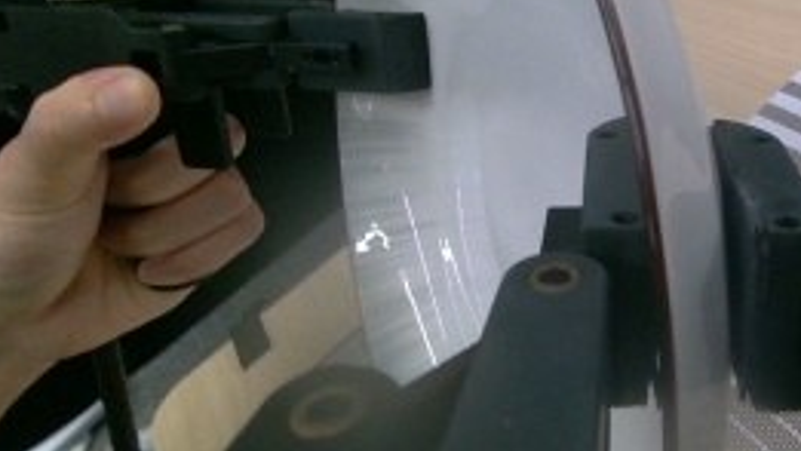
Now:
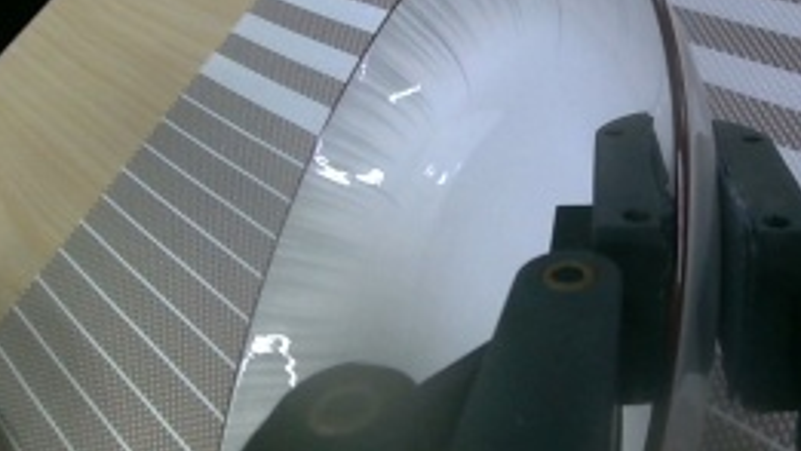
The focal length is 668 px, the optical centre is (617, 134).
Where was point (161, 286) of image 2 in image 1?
hidden
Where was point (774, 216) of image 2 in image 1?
on the gripper
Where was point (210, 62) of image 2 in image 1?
hidden
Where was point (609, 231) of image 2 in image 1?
on the gripper
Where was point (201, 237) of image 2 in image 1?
hidden
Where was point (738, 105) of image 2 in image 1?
out of view
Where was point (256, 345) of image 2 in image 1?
out of view
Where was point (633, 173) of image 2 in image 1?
on the gripper
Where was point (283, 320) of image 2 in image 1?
out of view
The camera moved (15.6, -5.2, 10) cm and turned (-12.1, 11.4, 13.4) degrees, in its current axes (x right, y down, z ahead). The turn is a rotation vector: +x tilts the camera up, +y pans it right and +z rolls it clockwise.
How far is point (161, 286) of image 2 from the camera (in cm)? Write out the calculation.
Same point in image 1: hidden, so can't triangulate
Depth ≈ 23.9 cm
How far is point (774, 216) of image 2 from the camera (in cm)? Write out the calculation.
Same point in image 1: it moves with the camera, so can't triangulate
Depth ≈ 8.0 cm
